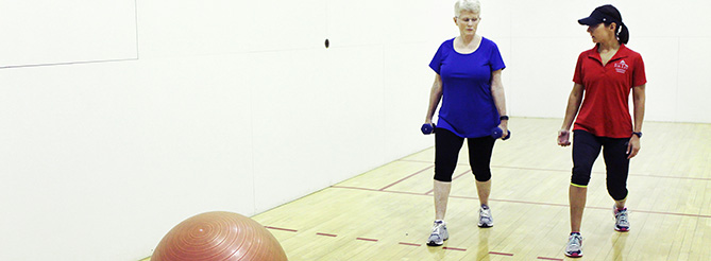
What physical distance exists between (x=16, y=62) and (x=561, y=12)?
943 cm

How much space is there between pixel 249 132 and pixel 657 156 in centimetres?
490

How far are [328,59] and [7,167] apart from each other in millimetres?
3476

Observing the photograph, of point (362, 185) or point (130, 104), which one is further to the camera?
point (362, 185)

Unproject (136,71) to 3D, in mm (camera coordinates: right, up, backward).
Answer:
(-1357, 366, -4906)

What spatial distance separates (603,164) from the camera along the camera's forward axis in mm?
8297

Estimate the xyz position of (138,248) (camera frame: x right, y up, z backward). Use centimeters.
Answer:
(-137, -75, -498)

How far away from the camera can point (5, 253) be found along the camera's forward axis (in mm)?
4129

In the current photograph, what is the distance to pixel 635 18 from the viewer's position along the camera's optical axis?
38.0 feet

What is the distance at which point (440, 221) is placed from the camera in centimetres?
531

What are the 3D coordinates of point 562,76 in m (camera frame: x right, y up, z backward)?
(3.20, 0.83, -12.21)

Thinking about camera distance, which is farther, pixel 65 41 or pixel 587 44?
pixel 587 44

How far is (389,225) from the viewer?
582 centimetres

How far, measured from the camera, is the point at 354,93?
763 cm

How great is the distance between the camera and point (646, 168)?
798cm

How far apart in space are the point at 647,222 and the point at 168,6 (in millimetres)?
3727

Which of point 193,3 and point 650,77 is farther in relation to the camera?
point 650,77

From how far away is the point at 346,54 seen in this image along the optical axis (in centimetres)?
743

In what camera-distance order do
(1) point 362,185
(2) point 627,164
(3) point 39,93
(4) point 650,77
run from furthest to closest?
(4) point 650,77 > (1) point 362,185 > (2) point 627,164 > (3) point 39,93

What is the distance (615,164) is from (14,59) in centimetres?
359

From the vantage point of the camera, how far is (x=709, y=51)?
11.3 m

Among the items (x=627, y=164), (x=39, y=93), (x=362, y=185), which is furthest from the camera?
(x=362, y=185)

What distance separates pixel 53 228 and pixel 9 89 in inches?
32.0
